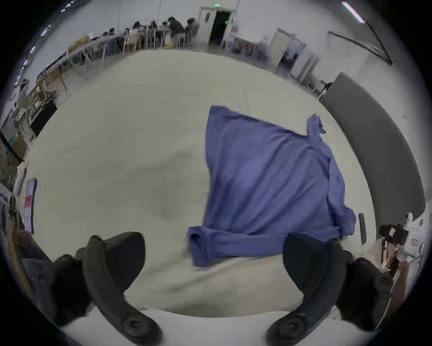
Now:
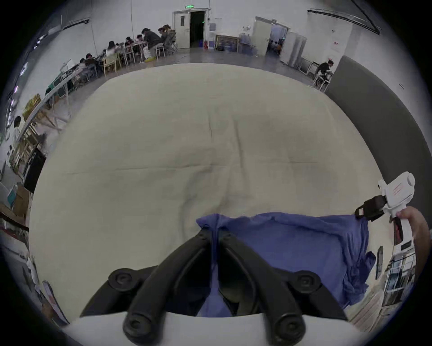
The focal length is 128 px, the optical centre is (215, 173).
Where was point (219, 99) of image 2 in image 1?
[235, 80]
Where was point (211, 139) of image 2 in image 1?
[230, 93]
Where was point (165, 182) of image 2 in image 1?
[203, 101]
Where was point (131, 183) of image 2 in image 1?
[180, 98]
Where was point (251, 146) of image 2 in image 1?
[253, 102]
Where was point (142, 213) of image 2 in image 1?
[187, 109]
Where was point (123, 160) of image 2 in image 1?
[174, 89]
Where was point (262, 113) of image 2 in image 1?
[262, 93]
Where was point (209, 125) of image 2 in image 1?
[229, 88]
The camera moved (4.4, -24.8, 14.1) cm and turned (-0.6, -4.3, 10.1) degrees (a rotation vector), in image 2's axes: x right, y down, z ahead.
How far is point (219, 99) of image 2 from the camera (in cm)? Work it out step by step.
Same point in image 1: (235, 80)
Lens distortion: too large to triangulate
Estimated depth ≈ 39.3 cm
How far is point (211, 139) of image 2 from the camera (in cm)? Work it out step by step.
Same point in image 1: (230, 93)
Lens distortion: too large to triangulate
Estimated depth ≈ 29.3 cm
